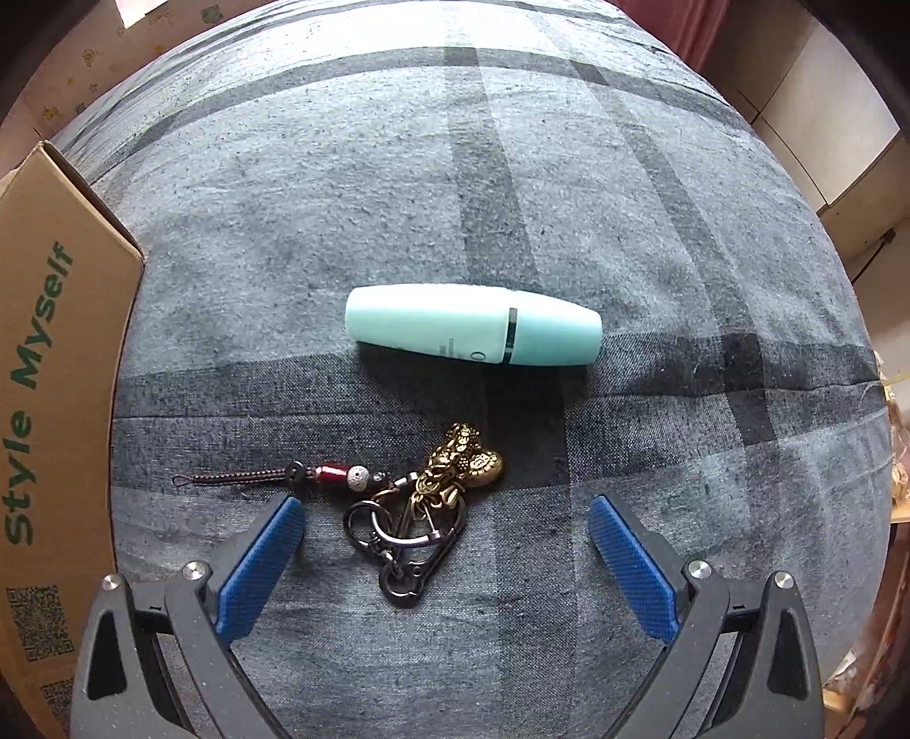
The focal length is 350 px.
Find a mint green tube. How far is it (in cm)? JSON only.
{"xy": [459, 322], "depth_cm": 10.9}
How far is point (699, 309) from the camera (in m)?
0.129
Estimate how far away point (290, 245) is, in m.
0.136
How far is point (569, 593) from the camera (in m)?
0.103
